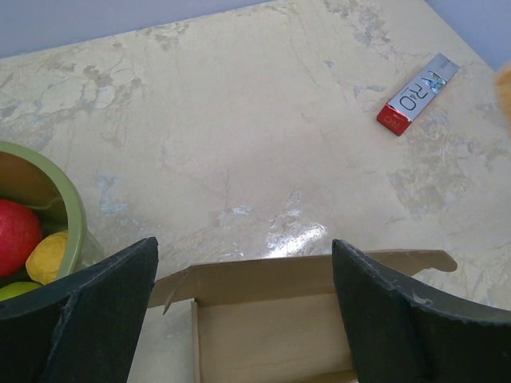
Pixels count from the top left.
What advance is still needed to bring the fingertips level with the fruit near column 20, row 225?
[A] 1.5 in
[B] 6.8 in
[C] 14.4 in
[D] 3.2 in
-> [D] 3.2 in
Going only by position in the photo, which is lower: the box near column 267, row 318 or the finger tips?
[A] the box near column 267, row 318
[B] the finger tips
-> [A] the box near column 267, row 318
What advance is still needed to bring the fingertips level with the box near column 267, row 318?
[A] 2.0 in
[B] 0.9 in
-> [A] 2.0 in
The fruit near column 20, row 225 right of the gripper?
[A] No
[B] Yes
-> [A] No
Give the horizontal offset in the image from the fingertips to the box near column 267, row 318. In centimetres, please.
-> Right 1.6 cm.
